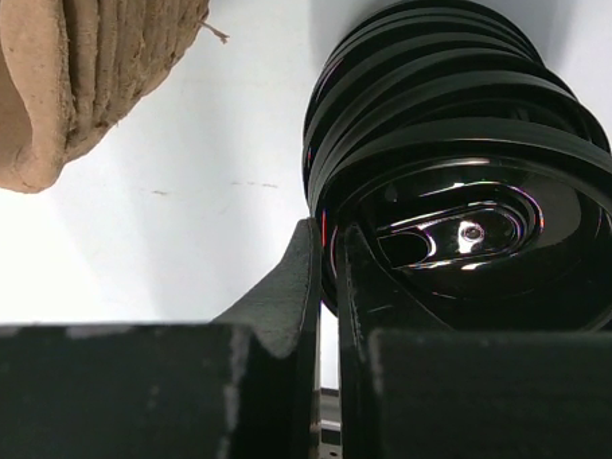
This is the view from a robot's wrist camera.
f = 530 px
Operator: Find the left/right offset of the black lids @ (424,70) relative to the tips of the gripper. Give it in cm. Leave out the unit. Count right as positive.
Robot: +2.4
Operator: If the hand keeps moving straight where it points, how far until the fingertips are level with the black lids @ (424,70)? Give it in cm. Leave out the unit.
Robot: 2.5
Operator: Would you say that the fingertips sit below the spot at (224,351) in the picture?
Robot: no
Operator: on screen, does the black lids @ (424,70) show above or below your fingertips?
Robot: above
